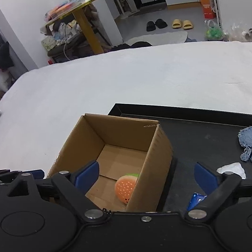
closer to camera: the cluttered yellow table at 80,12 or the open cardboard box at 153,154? open cardboard box
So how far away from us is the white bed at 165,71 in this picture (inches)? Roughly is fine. 19
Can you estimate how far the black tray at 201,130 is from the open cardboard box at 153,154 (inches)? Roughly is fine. 5
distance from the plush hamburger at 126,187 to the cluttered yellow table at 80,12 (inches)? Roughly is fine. 47
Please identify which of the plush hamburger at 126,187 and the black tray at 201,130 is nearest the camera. plush hamburger
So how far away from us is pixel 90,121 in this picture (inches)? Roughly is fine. 12
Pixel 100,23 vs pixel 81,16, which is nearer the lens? pixel 81,16
